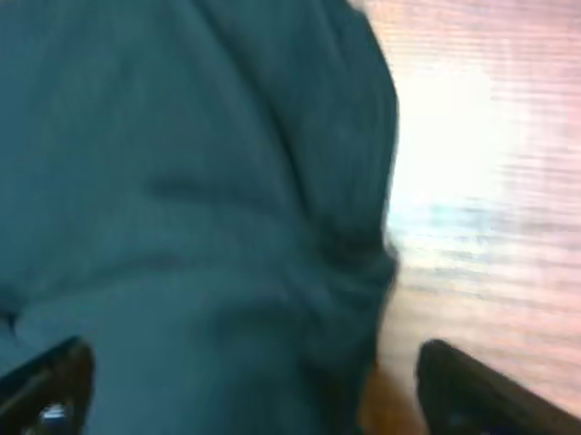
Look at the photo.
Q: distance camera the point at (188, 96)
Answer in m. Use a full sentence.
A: The z-distance from the camera to the point at (188, 96) is 0.200 m.
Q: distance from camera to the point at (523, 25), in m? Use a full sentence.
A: The distance between the lens and the point at (523, 25) is 0.172 m.
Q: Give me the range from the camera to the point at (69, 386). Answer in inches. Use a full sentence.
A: Along the camera's viewing axis, the point at (69, 386) is 3.1 in out.
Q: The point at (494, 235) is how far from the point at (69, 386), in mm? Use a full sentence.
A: The actual distance between the point at (69, 386) and the point at (494, 235) is close to 161 mm.
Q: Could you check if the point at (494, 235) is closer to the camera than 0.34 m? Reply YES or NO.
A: YES
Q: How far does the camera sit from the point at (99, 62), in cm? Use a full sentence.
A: The camera is separated from the point at (99, 62) by 21.1 cm.
